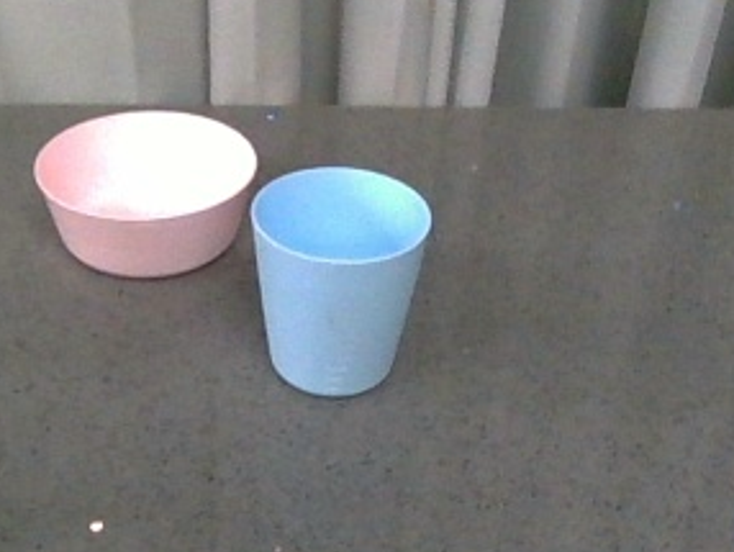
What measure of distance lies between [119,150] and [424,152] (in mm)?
208

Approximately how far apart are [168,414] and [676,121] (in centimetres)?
46.7

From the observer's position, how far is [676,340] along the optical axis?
53.2 centimetres

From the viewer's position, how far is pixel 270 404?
1.524 ft

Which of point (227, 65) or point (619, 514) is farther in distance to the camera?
point (227, 65)

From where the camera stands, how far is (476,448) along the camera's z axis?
451mm

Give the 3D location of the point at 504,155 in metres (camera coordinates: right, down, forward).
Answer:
(0.089, -0.080, 0.697)

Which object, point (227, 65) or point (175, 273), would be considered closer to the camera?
point (175, 273)

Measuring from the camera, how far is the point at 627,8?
0.757m

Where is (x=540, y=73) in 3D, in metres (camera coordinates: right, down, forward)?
(0.123, -0.147, 0.759)

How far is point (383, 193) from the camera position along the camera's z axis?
47.8 cm

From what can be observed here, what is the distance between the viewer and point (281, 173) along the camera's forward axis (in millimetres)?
653

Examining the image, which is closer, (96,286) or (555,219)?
(96,286)

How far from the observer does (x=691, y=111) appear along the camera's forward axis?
0.775 m

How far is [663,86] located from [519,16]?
0.387 ft

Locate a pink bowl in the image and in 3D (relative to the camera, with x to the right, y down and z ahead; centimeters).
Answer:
[142, 188], at (-13.6, -5.3, 60.5)

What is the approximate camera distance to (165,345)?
1.625ft

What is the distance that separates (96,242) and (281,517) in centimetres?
19.5
